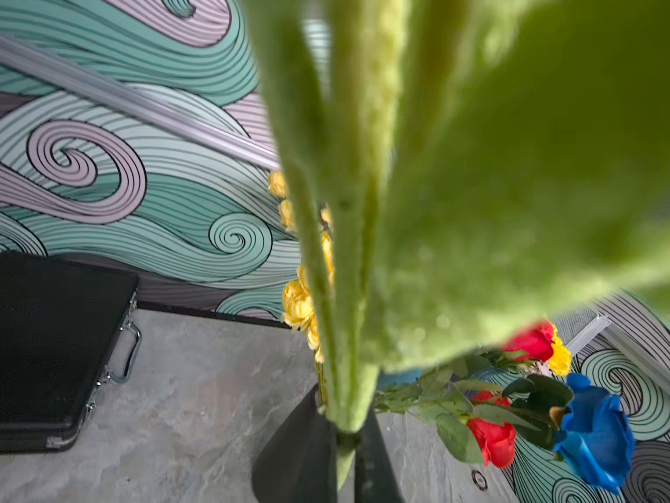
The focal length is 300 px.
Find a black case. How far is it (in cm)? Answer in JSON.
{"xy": [24, 335], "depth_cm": 43.5}
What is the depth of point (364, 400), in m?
0.067
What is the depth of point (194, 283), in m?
0.678
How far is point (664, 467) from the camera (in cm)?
57.8
